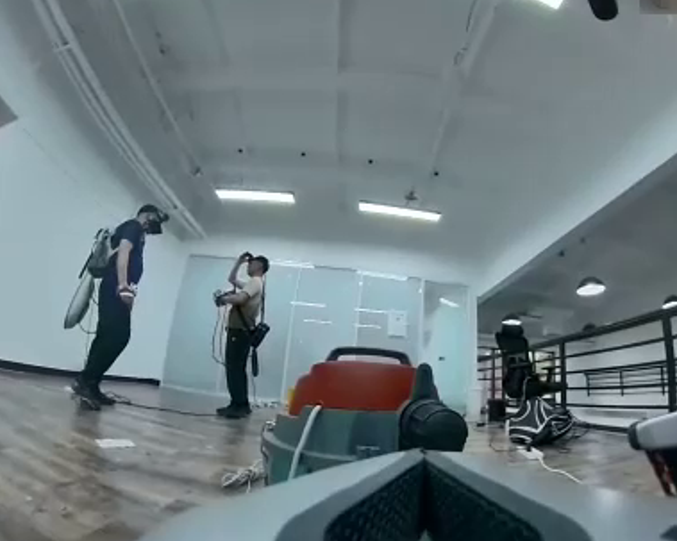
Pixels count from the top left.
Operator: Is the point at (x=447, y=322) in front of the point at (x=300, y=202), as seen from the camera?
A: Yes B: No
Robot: A
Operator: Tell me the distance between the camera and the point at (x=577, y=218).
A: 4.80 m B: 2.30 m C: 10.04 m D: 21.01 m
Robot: B
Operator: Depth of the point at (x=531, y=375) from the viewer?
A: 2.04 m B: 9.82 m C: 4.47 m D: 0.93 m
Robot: A
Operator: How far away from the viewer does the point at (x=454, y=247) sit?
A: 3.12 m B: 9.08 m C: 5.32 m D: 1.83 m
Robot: C
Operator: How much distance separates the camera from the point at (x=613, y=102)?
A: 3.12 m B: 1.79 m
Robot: B
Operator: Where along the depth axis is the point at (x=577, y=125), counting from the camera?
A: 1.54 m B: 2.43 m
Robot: B
